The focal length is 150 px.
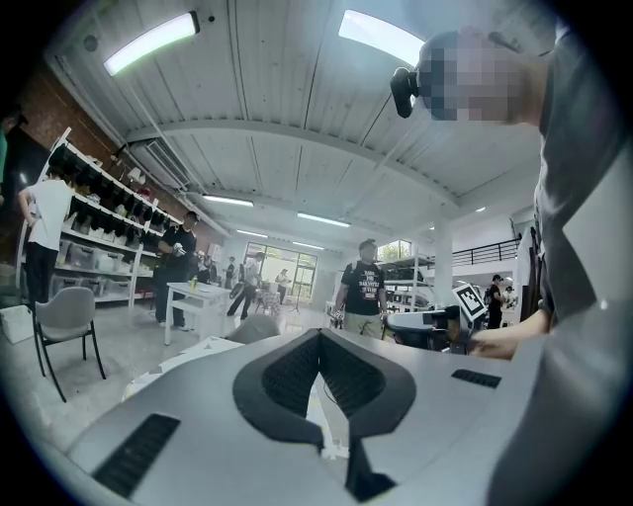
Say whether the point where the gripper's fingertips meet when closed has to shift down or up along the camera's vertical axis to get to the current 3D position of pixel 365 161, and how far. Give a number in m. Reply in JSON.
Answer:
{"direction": "up", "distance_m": 1.217}

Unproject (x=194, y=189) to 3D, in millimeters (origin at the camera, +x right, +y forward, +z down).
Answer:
(-2998, 2890, -1587)

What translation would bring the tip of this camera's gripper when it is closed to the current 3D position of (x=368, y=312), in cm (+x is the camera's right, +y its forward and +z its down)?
(54.9, 139.2, 58.5)

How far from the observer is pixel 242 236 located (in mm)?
4883

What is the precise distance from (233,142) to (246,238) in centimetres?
355.0

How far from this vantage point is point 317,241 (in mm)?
4769

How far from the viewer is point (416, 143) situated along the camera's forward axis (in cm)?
134.5

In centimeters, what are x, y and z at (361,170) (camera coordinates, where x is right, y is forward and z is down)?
(68.2, 205.6, -127.4)

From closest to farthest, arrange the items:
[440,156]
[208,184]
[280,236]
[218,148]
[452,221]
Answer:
[440,156]
[218,148]
[452,221]
[208,184]
[280,236]

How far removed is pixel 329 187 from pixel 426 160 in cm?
164.6

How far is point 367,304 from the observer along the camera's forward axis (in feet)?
4.956

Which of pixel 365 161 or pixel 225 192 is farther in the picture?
pixel 225 192

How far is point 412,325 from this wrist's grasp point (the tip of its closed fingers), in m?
0.190

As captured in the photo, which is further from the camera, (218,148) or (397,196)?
(397,196)

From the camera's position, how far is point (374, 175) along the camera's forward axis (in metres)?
1.898

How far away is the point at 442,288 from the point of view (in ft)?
6.671

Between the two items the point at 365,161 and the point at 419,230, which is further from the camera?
the point at 419,230

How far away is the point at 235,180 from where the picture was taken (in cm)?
275.0

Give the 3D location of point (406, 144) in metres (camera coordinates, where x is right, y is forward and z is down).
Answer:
(1.094, 1.411, -1.327)

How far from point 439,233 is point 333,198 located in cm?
215.0

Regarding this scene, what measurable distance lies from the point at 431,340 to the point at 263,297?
3.965m

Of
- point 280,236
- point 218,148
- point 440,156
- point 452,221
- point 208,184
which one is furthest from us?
point 280,236

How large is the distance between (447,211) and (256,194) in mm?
4035

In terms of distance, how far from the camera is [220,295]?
68.89 inches

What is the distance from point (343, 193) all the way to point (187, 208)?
422.5 centimetres

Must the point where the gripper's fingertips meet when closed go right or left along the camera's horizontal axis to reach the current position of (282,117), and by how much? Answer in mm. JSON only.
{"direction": "left", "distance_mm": 413}

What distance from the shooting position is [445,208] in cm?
221.9
